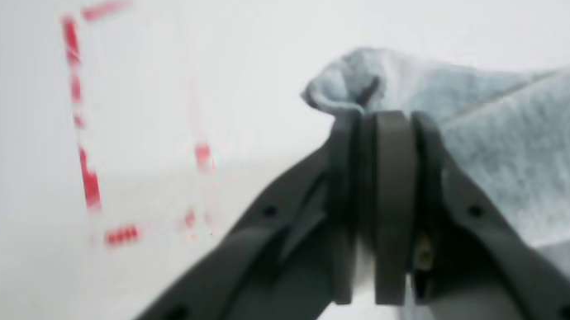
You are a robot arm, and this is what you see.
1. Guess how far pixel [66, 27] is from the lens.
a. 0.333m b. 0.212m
a
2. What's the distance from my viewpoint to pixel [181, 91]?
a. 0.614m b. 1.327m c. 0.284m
c
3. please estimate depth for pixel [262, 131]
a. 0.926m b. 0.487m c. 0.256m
c
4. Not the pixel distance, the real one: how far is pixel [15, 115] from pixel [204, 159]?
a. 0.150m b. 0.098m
a
